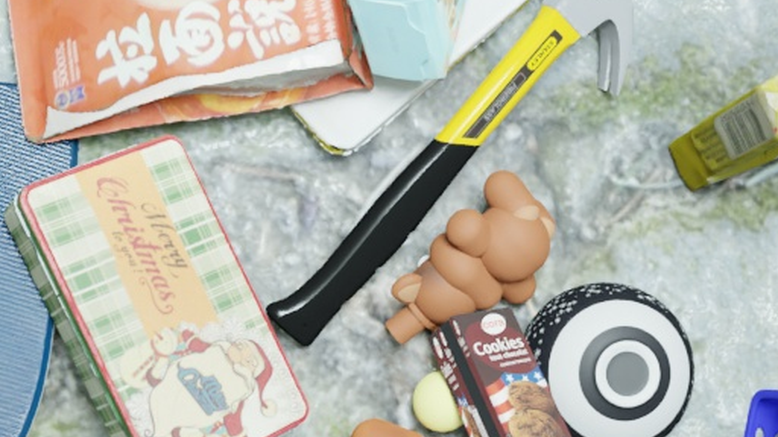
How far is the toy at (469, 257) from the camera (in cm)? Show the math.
Edges: (534, 197), (399, 344)
Actual size ~ 13.1 cm
Size in pixels = sqrt((534 - 399)**2 + (344 - 197)**2) = 200 px
Focal length ~ 1390 px
Depth = focal length * actual size / size in pixels = 1390 * 13.1 / 200 = 91.0 cm
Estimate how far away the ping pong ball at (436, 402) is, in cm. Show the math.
Edges: (425, 375), (452, 432)
Actual size ~ 4.1 cm
Size in pixels = sqrt((452 - 425)**2 + (432 - 375)**2) = 63 px
Depth = focal length * actual size / size in pixels = 1390 * 4.1 / 63 = 90.5 cm
